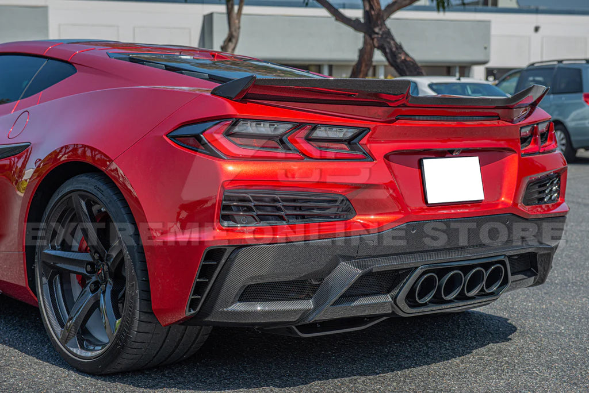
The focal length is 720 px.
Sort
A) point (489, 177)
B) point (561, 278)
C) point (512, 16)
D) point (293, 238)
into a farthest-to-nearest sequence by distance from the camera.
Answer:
point (512, 16) > point (561, 278) > point (489, 177) > point (293, 238)

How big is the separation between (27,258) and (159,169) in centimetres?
95

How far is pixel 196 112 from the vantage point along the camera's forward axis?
92.5 inches

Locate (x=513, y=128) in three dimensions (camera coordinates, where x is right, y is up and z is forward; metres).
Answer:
(0.85, 0.26, 2.82)

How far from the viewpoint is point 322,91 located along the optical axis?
2416mm

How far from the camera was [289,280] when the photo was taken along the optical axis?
7.72 feet

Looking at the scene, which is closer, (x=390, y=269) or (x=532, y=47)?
(x=390, y=269)

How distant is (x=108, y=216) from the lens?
106 inches

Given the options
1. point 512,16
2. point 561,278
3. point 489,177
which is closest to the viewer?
point 489,177

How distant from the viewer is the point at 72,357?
8.96 ft

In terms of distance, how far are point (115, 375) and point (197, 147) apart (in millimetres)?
965

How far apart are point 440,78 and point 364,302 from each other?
29.8ft

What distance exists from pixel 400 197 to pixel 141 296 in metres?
0.94

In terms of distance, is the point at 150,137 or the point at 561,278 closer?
the point at 150,137

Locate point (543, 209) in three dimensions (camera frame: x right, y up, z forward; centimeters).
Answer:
(99, -5, 288)

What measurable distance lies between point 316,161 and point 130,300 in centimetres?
80

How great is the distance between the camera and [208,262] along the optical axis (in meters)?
2.29

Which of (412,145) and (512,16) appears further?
(512,16)

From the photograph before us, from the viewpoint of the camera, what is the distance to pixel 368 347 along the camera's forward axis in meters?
3.06

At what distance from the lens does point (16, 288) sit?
3.08 metres

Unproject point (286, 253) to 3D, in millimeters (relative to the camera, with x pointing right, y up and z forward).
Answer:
(-27, -181, 2312)

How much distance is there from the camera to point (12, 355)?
2920 mm

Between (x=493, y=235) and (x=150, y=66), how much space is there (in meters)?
1.49
